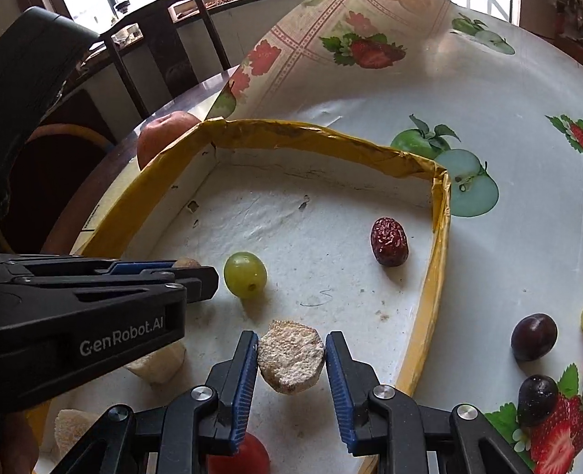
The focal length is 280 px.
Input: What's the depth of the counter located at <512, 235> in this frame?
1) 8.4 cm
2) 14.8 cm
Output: 2
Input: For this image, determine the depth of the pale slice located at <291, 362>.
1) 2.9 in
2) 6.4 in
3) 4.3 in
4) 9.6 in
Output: 3
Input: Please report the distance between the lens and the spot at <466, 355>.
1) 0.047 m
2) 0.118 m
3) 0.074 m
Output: 2
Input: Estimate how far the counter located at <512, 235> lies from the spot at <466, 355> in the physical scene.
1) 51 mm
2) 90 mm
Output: 2
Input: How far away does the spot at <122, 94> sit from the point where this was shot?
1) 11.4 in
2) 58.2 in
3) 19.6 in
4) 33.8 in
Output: 4
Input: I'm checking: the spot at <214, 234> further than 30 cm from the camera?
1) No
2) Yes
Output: 1
